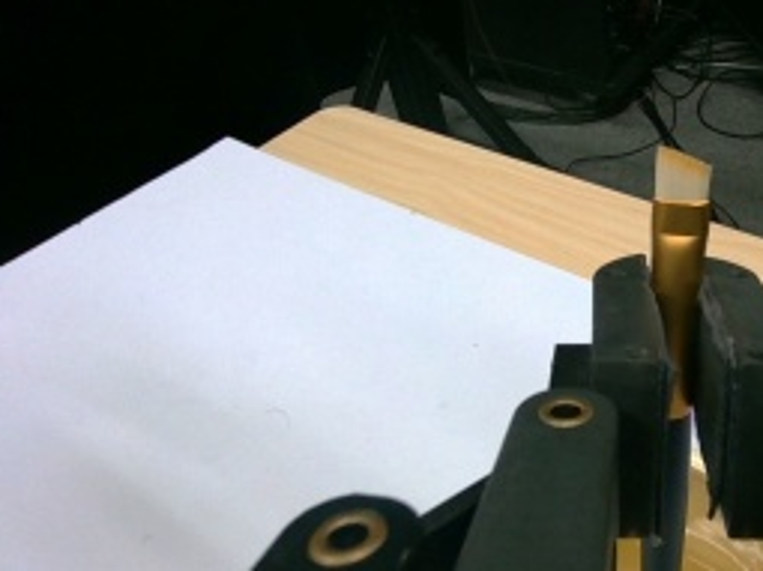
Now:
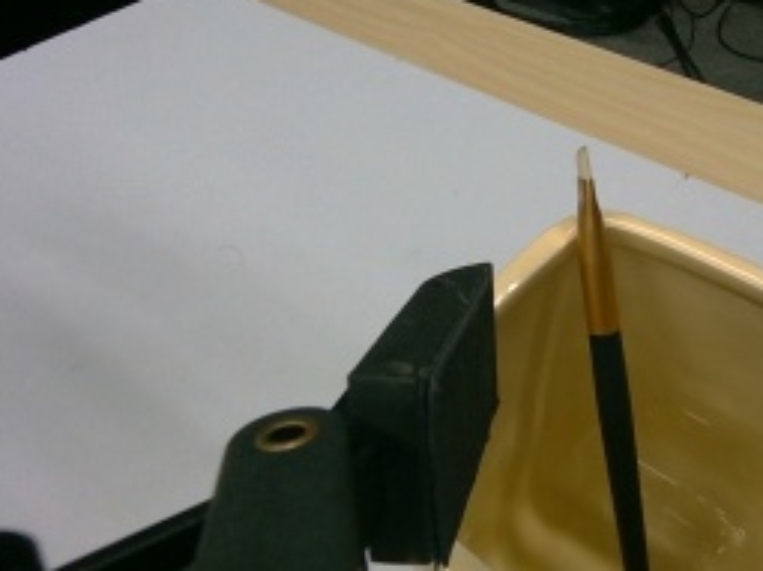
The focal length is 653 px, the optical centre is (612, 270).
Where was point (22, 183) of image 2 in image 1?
[84, 357]
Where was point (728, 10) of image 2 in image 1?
[707, 90]
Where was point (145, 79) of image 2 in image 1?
[185, 244]
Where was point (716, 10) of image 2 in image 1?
[695, 91]
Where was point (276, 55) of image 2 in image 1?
[303, 213]
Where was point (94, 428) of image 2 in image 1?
out of view
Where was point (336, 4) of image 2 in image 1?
[351, 153]
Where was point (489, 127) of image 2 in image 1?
[499, 275]
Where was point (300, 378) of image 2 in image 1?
hidden
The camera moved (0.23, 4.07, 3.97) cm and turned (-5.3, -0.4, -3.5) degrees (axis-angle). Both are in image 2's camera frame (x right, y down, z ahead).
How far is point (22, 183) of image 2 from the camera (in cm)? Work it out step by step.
In image 1: (84, 357)
Lens distortion: small
Corrected for the turn = (84, 357) rotated by (5.3, 0.4, 3.5) degrees = (92, 264)
Shift in y = 264 - 183 = 81 px
Pixels from centre = 264 - 270 = -6 px
Depth = (focal length * move down - pixels from centre * move ahead) / shift = (653 * 4.07 - (-6) * 3.97) / 81 = (2657.71 - (-23.82)) / 81 = 2681.53 / 81 = 33.1 cm
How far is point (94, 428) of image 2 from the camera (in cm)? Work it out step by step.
In image 1: out of view, so can't triangulate
Estimated depth ~ 23.7 cm
